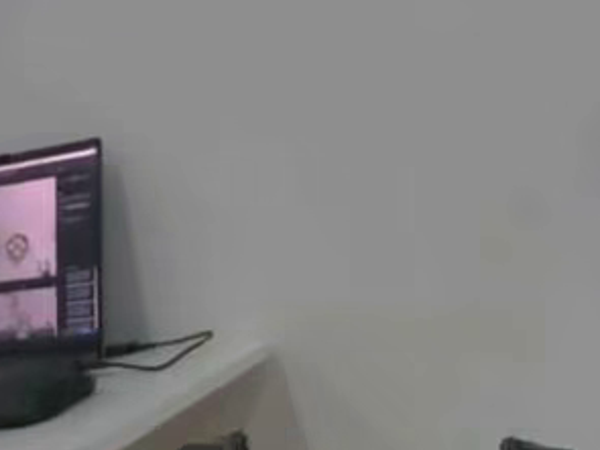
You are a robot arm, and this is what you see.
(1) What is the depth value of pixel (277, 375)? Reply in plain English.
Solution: Close to 75.5 centimetres.
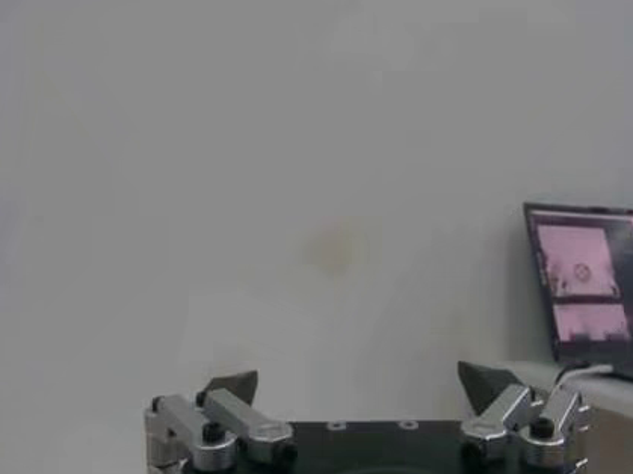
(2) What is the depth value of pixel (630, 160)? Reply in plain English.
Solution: Close to 90.5 centimetres.
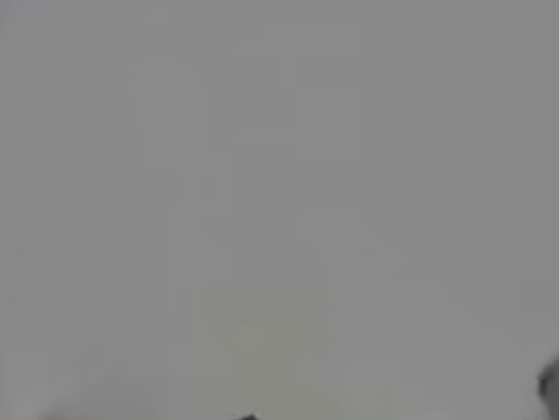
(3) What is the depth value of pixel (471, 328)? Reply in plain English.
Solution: Close to 67.3 centimetres.
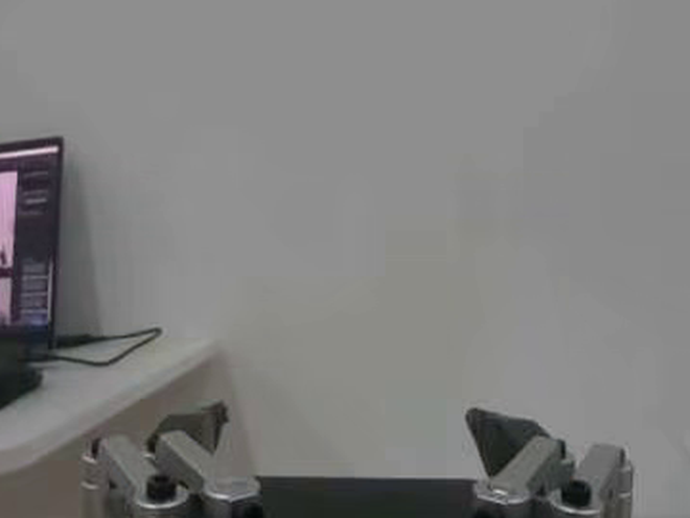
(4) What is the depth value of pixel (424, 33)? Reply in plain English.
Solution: Close to 67.1 centimetres.
